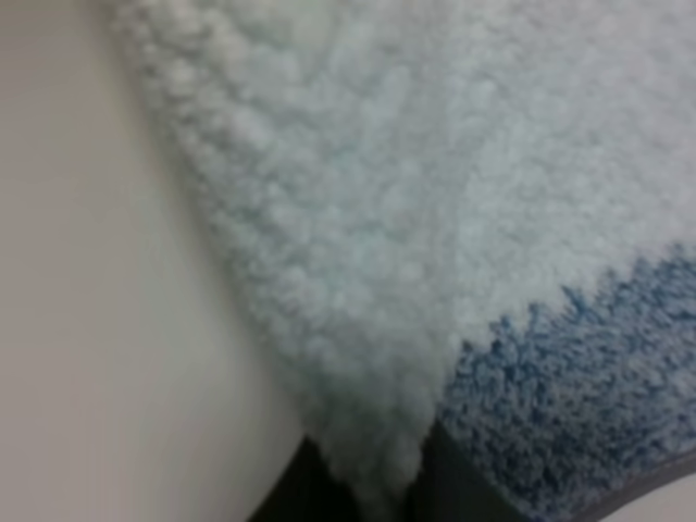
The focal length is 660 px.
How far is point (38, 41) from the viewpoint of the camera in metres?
0.141

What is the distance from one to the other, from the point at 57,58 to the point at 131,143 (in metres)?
0.023

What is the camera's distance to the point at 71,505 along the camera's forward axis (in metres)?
0.173

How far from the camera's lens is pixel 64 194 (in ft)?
0.495

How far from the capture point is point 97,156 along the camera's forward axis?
0.148m

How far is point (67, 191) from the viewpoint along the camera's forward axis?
0.151m

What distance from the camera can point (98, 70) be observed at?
142 mm

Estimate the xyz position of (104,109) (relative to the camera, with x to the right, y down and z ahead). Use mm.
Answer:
(-53, -33, 145)

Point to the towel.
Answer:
(435, 218)

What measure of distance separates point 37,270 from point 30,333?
1.6cm

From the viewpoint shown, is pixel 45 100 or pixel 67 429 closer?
pixel 45 100

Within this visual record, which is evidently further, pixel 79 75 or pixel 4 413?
pixel 4 413

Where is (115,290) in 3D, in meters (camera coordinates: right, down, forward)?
(-0.056, 0.007, 0.158)

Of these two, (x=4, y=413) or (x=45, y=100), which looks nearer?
(x=45, y=100)

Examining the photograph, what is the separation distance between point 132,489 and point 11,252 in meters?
0.067

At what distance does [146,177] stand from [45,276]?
35 millimetres

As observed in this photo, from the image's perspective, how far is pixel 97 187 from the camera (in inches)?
5.92

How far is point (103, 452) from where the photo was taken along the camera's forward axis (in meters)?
0.171
